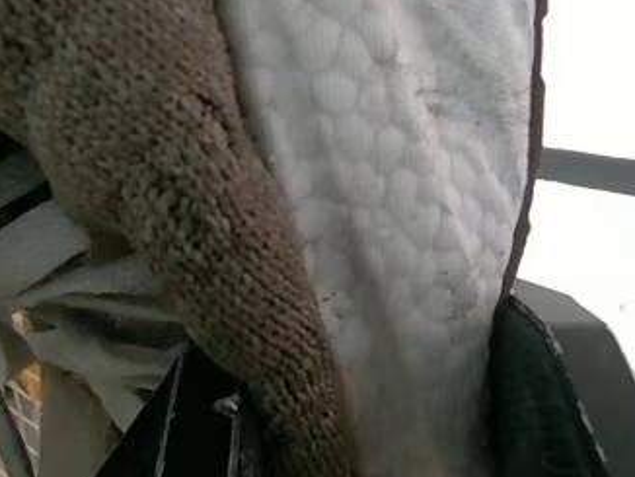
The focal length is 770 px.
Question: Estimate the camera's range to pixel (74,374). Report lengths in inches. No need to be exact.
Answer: Approx. 4 in

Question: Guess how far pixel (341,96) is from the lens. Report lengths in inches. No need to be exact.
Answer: Approx. 3 in

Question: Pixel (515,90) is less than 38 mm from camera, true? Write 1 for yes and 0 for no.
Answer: 0

